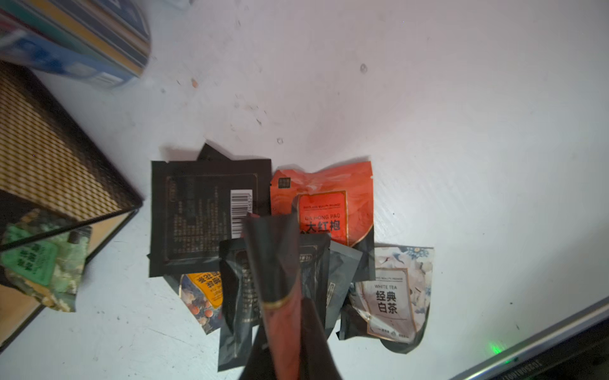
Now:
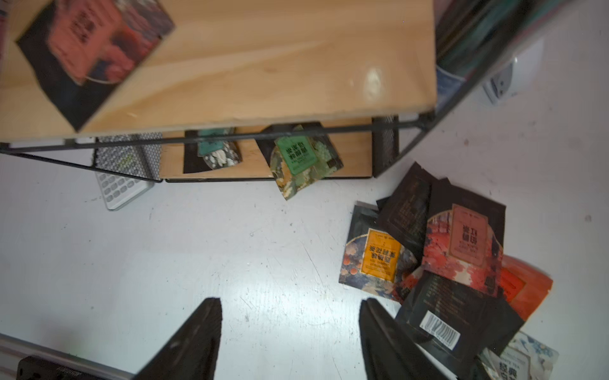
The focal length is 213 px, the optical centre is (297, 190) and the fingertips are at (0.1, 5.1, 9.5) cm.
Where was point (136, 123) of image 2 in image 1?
out of view
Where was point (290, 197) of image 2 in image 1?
[73, 307]
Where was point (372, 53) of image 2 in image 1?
out of view
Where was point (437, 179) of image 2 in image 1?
[197, 154]
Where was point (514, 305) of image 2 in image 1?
[351, 222]
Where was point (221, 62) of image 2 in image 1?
out of view
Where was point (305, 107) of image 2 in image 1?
out of view
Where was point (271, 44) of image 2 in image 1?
out of view
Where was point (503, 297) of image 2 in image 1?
[327, 240]
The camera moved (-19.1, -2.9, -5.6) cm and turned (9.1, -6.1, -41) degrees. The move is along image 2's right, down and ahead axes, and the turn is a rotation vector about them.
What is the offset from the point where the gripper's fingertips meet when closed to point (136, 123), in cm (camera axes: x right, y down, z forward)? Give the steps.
In image 1: out of view, so can't triangulate
Depth by eye ≈ 12.9 cm
Right of the camera ≈ -9.7 cm
Down from the camera ≈ -3.8 cm
From the fingertips = (right, down, depth) − fingertips = (-9.7, -3.8, 12.9) − (0.1, 5.1, 9.5) = (-9.8, -8.9, 3.4) cm
Would closing now pinch that exact spot? no
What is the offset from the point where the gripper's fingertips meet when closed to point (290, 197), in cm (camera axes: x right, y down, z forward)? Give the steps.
In image 1: (73, 307)
Lens distortion: small
Corrected for the turn = (73, 307) rotated by (-9.1, 6.1, 41) degrees = (79, 173)
Disparity in x = 79 − 290 = -211 px
Pixels from centre = 79 − 297 = -218 px
Depth = (focal length × move right − pixels from centre × move ahead) / disparity = (213 × (-19.1) − (-218) × (-5.6)) / (-211) = (-4068.3 − 1220.8) / (-211) = -5289.1 / (-211) = 25.1 cm
Right of the camera = (x − centre x) × depth / focal length = (290 − 297) × 25.1 / 213 = -0.8 cm
Down from the camera = (y − centre y) × depth / focal length = (197 − 190) × 25.1 / 213 = 0.8 cm
From the fingertips = (right, down, depth) − fingertips = (-0.8, 0.8, 25.1) − (0.1, 5.1, 9.5) = (-0.9, -4.3, 15.6) cm
Would closing now pinch that exact spot? no
